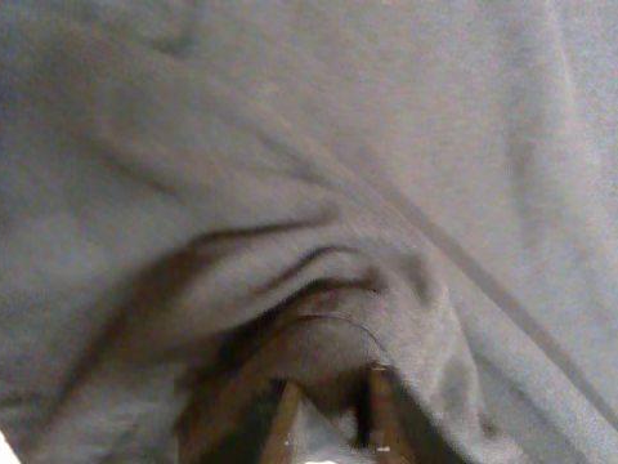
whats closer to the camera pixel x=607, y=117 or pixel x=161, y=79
pixel x=161, y=79

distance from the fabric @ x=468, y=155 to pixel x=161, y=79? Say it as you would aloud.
twelve centimetres

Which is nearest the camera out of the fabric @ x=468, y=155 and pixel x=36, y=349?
pixel x=36, y=349

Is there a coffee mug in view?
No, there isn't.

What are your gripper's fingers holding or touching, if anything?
They appear to be touching the grey fabric.

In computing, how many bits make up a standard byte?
Eight bits.

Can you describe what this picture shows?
A blurry close-up shows greyish fabric with a long diagonal line across it and deep, shadowed folds near the tips of a gripper at the bottom.

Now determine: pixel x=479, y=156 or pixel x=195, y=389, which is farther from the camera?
pixel x=479, y=156

